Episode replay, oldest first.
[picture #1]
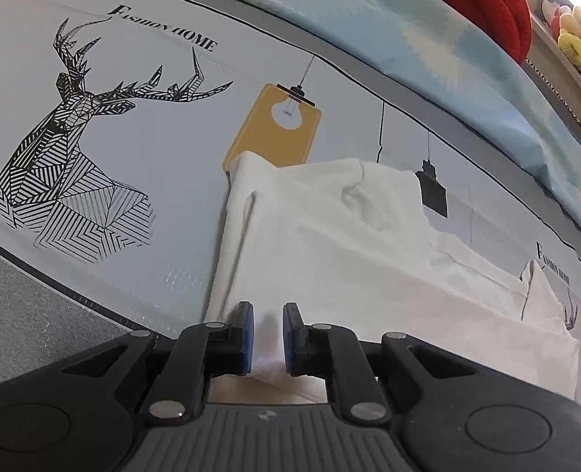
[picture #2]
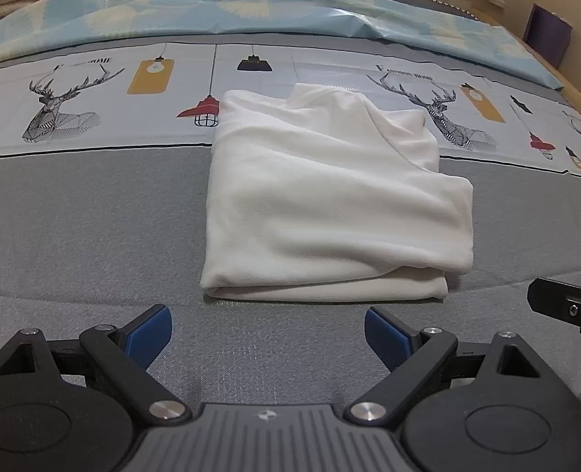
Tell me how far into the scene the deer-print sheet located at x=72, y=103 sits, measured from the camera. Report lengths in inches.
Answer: 16.2 in
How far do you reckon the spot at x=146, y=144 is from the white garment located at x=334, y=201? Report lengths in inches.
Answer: 9.4 in
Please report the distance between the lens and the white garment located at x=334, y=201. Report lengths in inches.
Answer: 11.5 in
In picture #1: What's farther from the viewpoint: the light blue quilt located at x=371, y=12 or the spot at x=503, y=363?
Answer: The light blue quilt located at x=371, y=12
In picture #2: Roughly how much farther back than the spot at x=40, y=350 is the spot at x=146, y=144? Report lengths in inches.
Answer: 11.9 in
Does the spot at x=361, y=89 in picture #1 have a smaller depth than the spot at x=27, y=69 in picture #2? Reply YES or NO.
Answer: YES
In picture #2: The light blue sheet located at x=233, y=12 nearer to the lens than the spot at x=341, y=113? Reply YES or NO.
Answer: NO
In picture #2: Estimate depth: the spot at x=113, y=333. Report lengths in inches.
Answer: 3.8 in
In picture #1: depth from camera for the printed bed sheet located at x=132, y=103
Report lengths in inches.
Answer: 9.3 in
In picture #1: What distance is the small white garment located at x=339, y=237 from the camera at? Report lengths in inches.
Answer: 9.6 in
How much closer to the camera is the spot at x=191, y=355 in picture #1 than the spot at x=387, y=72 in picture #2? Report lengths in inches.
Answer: 19.6 in
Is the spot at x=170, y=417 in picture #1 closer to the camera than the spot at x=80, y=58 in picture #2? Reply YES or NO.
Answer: YES
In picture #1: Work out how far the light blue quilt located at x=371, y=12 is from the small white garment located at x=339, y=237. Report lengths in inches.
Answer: 14.4 in
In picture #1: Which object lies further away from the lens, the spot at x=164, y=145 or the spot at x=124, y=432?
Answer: The spot at x=164, y=145
